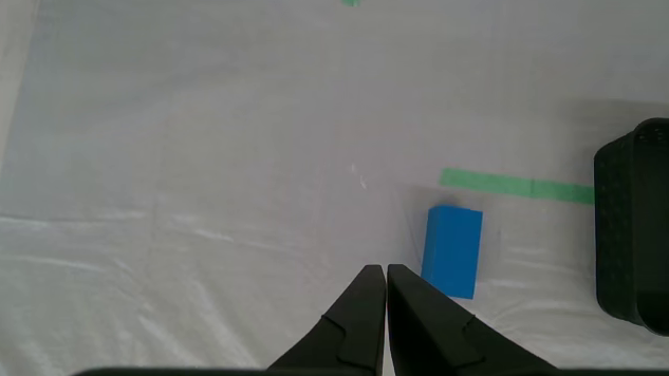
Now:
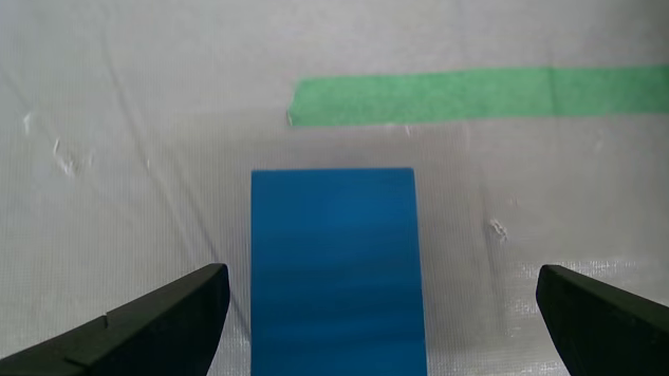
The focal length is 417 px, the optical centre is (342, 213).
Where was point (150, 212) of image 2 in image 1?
[389, 207]
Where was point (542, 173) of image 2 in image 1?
[522, 216]
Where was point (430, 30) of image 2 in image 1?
[493, 158]
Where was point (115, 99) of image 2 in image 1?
[381, 165]
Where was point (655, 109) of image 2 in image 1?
[567, 200]
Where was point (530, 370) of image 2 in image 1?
[504, 279]
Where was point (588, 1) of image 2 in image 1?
[552, 155]
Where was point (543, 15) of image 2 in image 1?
[535, 158]
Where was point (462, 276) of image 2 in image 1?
[488, 246]
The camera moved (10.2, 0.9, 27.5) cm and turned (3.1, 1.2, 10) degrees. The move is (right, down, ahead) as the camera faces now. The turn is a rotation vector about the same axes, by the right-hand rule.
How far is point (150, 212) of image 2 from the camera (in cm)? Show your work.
In image 1: (389, 207)
Lens distortion: small
Without the rotation = (389, 207) rotated by (-3.1, -1.2, -10) degrees = (380, 222)
Disparity in x = 380 - 150 = 230 px
Pixels from centre = 380 - 342 = 38 px
Depth = (focal length × move right - pixels from centre × move ahead) / disparity = (417 × 10.2 - 38 × 27.5) / 230 = (4253.4 - 1045) / 230 = 3208.4 / 230 = 13.9 cm
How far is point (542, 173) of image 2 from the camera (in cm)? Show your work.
In image 1: (522, 216)
Lens distortion: small
Without the rotation = (522, 216) rotated by (-3.1, -1.2, -10) degrees = (512, 208)
Disparity in y = 208 - 173 = 35 px
Pixels from centre = 208 - 213 = -5 px
Depth = (focal length × move down - pixels from centre × move ahead) / disparity = (417 × 0.9 - (-5) × 27.5) / 35 = (375.3 - (-137.5)) / 35 = 512.8 / 35 = 14.7 cm
